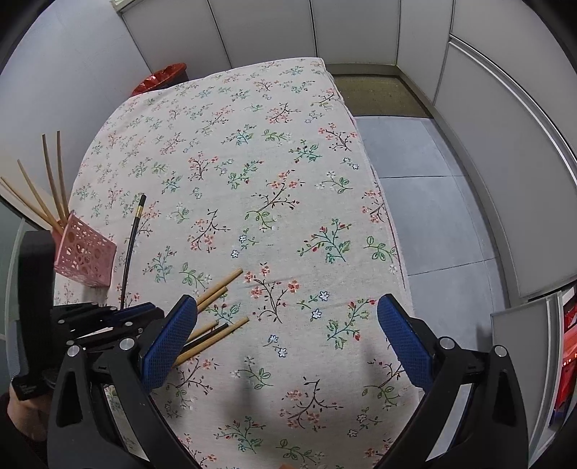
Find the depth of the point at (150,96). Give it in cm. 42.0 centimeters
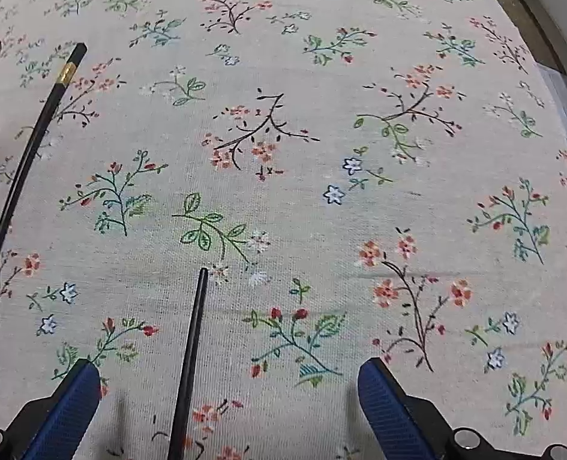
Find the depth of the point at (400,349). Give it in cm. 13.6 centimeters
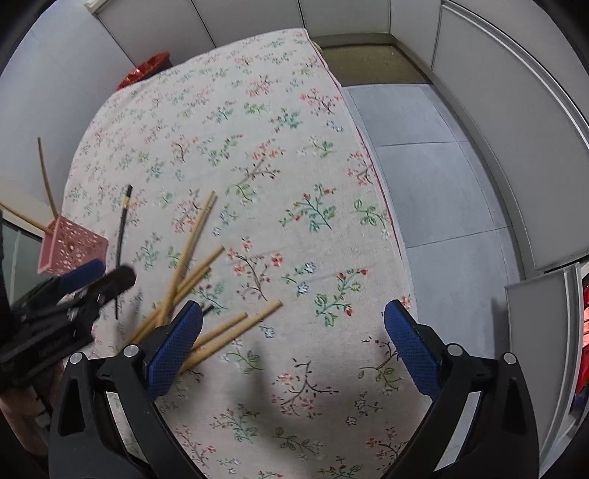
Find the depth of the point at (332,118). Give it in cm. 23.0 centimeters
